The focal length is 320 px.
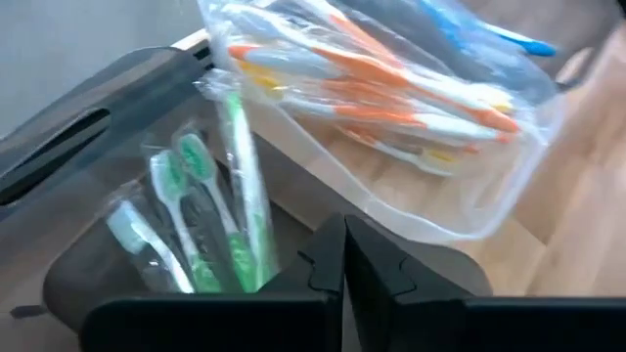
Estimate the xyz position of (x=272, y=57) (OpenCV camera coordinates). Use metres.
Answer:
(-0.024, -0.068, 0.178)

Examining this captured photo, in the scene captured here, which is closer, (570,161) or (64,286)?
(64,286)

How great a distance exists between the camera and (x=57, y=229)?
0.172 m

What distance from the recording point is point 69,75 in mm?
212

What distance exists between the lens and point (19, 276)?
0.161 meters

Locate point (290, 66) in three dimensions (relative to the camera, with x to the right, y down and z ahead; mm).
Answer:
(-14, -65, 183)

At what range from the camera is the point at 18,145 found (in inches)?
5.92

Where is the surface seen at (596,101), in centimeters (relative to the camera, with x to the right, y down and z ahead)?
(29.6, -8.2, 33.0)

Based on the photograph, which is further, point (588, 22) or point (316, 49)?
point (588, 22)

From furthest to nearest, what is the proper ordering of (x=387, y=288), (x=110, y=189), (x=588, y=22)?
(x=588, y=22), (x=110, y=189), (x=387, y=288)

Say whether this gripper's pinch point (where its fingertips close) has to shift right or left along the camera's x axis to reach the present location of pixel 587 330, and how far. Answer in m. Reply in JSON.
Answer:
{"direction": "right", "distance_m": 0.021}

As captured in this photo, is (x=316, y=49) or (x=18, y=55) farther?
(x=18, y=55)

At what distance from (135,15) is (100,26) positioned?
0.027 meters

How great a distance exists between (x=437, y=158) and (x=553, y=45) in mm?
249

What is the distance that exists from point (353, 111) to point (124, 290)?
0.550 ft

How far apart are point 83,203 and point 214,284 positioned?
0.291 feet

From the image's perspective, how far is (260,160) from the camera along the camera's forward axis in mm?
215

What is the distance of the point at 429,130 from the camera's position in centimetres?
20.3

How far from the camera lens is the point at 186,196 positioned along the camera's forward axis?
0.185 m

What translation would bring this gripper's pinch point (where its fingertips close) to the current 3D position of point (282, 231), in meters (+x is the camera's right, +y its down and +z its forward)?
(-0.031, 0.014, 0.093)

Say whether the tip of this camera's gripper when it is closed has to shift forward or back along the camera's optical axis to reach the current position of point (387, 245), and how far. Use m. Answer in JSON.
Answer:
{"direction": "back", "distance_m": 0.029}

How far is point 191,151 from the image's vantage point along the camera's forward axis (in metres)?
0.192

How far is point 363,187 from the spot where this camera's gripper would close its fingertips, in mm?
119

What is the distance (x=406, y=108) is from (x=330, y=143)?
0.204ft

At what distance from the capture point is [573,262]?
24.8 centimetres

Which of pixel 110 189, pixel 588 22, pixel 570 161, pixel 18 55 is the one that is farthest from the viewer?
pixel 588 22

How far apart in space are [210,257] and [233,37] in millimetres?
122
